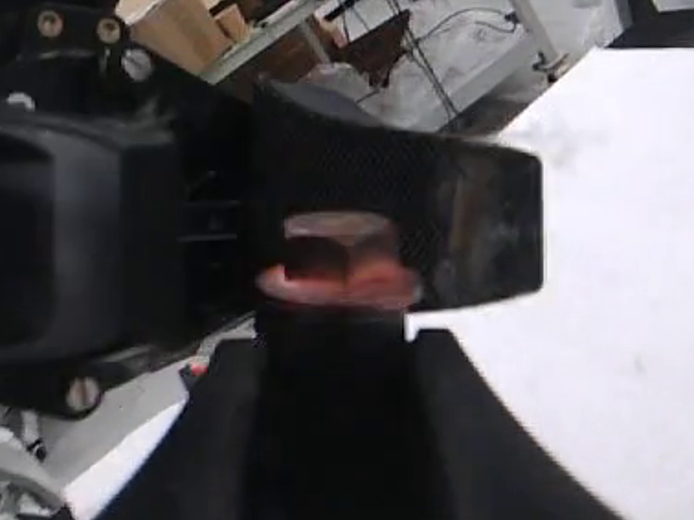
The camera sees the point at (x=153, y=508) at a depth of 9 centimetres.
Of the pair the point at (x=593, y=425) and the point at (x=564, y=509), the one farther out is the point at (x=593, y=425).
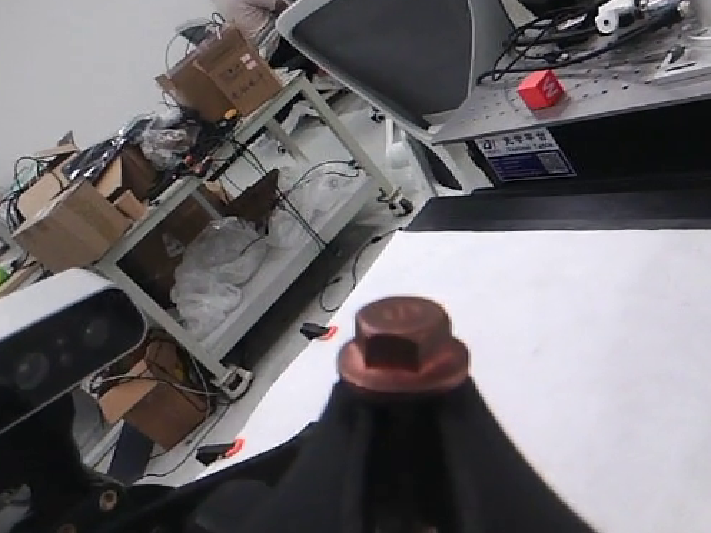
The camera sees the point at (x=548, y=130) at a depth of 66 centimetres.
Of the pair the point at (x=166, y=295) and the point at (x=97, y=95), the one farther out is the point at (x=97, y=95).
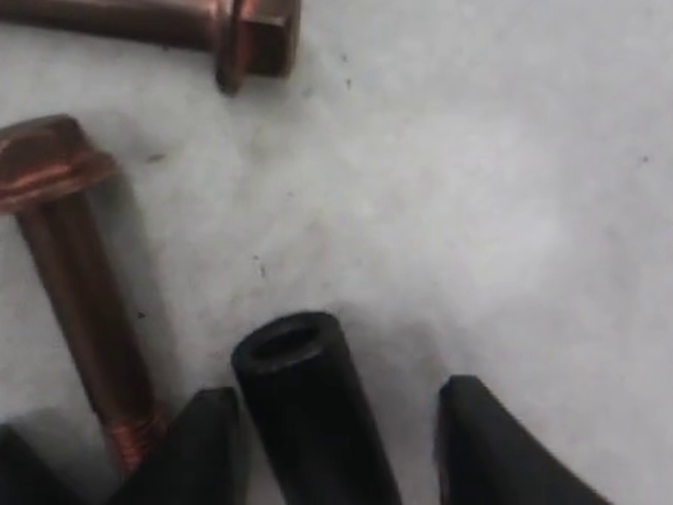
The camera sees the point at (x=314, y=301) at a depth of 12 centimetres.
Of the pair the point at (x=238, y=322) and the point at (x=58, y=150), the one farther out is the point at (x=238, y=322).
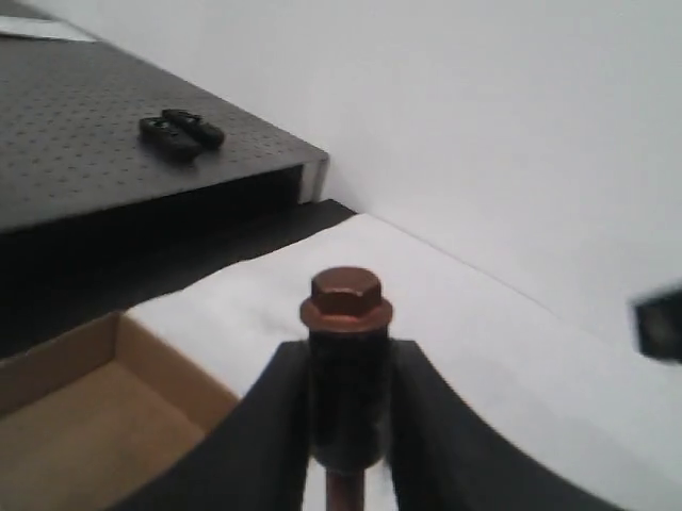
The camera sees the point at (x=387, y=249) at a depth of 59 centimetres.
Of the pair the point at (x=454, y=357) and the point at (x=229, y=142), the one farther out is the point at (x=229, y=142).
